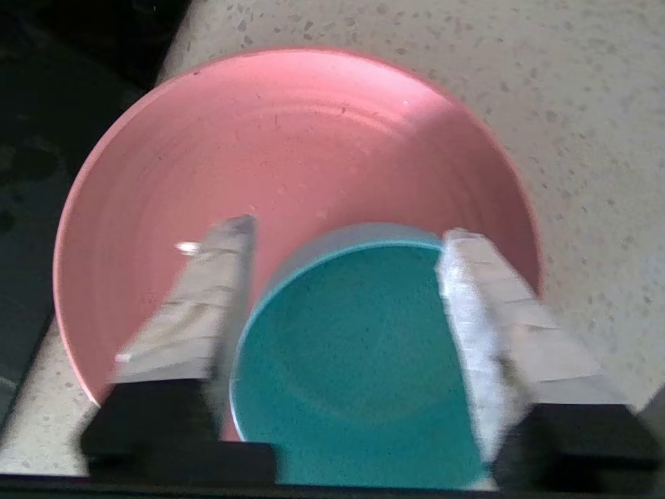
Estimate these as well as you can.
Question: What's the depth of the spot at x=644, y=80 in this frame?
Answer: ~19.9 centimetres

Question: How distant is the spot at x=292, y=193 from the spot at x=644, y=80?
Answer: ~15.6 centimetres

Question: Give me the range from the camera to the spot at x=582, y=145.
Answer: ~20.3 centimetres

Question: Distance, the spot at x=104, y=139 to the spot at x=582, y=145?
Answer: ~20.0 centimetres

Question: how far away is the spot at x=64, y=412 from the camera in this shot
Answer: ~22.0 centimetres

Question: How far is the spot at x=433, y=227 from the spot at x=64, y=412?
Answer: ~20.4 centimetres

